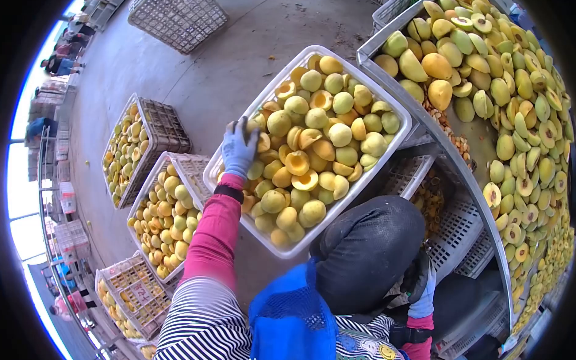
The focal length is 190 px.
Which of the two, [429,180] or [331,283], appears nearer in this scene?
[331,283]

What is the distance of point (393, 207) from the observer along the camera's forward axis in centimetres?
27.0

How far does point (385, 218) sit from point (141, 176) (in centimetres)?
92.4

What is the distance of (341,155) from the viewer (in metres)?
0.451

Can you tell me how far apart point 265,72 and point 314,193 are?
23.38 inches

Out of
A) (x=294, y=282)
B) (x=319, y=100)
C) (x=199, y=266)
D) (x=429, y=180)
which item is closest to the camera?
(x=199, y=266)

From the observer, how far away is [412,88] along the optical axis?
9.91 inches

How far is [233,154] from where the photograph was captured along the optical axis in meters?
0.426

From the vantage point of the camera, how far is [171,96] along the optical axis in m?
0.854

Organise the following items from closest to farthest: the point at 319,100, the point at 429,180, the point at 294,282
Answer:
the point at 294,282 → the point at 319,100 → the point at 429,180

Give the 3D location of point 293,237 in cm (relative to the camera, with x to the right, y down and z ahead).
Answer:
(1.3, 15.3, 48.7)

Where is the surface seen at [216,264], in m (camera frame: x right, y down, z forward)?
(-0.122, 0.141, 0.279)

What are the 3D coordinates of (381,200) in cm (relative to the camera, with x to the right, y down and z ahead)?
(16.4, 3.5, 30.2)

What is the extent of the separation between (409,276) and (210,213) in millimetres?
449

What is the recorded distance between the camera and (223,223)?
1.127ft

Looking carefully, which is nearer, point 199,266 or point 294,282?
point 199,266

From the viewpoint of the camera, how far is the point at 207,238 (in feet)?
1.015

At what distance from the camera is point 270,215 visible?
0.497m

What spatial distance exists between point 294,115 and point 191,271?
1.361 ft

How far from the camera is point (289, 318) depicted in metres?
0.192

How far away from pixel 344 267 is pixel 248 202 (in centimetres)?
30.4

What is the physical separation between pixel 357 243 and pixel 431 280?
0.210m
